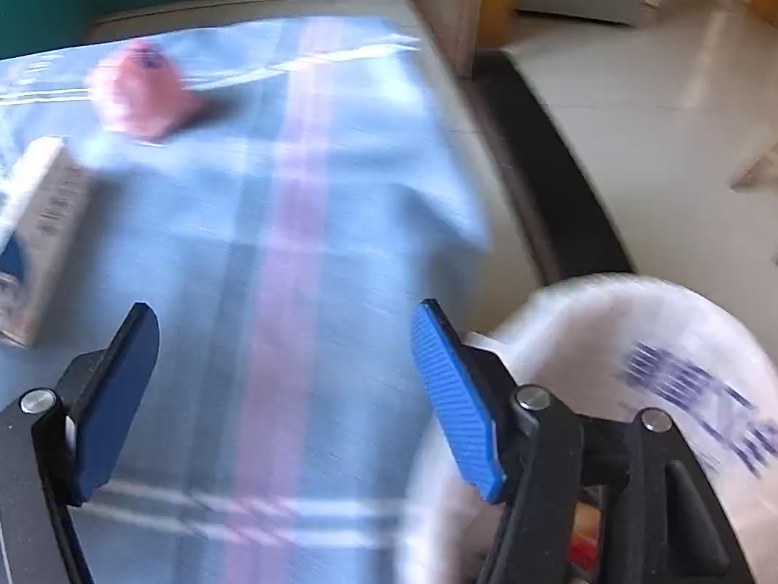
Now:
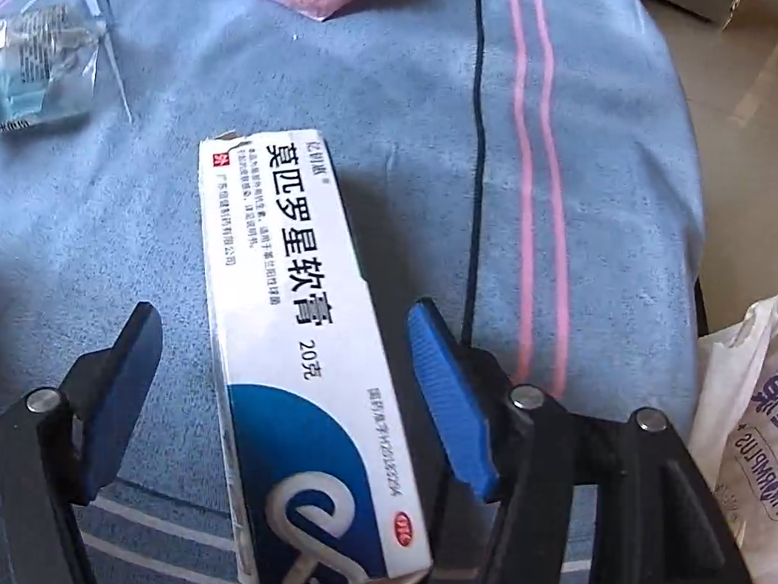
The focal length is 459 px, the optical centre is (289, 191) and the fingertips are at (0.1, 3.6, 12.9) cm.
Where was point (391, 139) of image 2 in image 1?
[188, 226]
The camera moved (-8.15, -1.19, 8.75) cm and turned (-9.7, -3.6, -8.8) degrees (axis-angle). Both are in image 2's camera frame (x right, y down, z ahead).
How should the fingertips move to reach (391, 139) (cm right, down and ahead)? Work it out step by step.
Same point in image 1: (188, 226)
Lens distortion: small
Corrected for the turn = (188, 226) rotated by (9.7, 3.6, 8.8) degrees = (219, 135)
Parallax in x = 219 − 391 = -172 px
Pixels from centre = 219 − 289 = -70 px
Depth = (focal length × move right − pixels from centre × move ahead) / parallax = (459 × (-8.15) − (-70) × 8.75) / (-172) = (-3740.85 − (-612.5)) / (-172) = -3128.35 / (-172) = 18.2 cm
Right of the camera ≈ 4.2 cm
Down from the camera ≈ -2.1 cm
From the fingertips = (right, down, depth) − fingertips = (4.2, -2.1, 18.2) − (0.1, 3.6, 12.9) = (4.1, -5.7, 5.3) cm
Is that point where the fingertips would close? no
